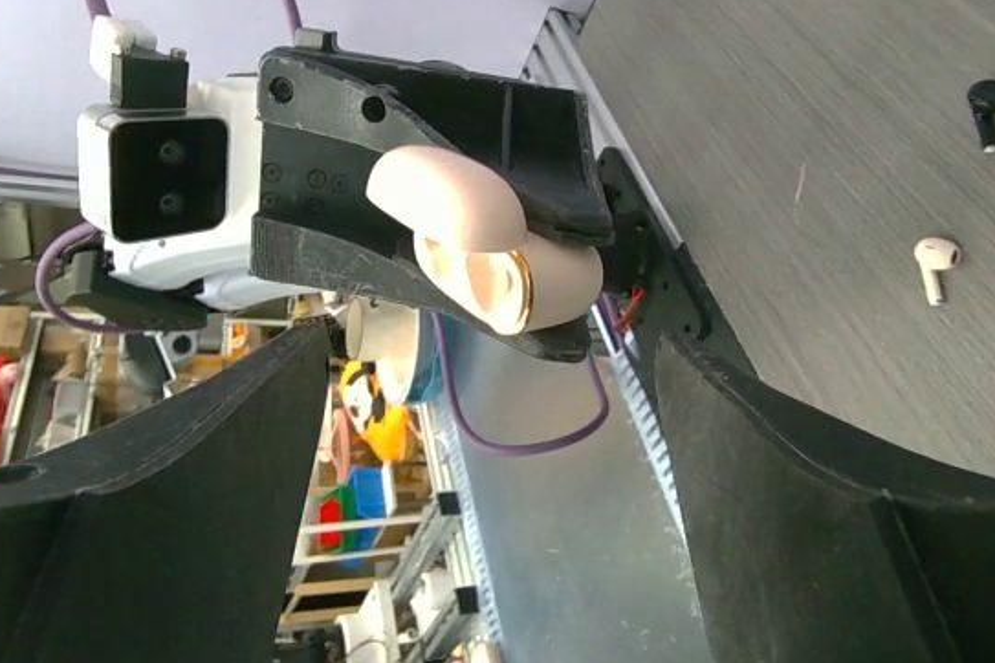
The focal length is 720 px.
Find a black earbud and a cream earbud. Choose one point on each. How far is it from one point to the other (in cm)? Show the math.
Black earbud: at (990, 97), depth ≈ 31.5 cm
Cream earbud: at (937, 255), depth ≈ 33.0 cm
Gap in the image plane ≈ 7.1 cm
Depth gap = 33.0 - 31.5 = 1.5 cm
Distance = √(gap in the image plane² + depth gap²) = √(7.1² + 1.5²) = 7.3 cm
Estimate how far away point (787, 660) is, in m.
0.08
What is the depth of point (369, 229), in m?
0.23
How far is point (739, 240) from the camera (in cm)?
46.6
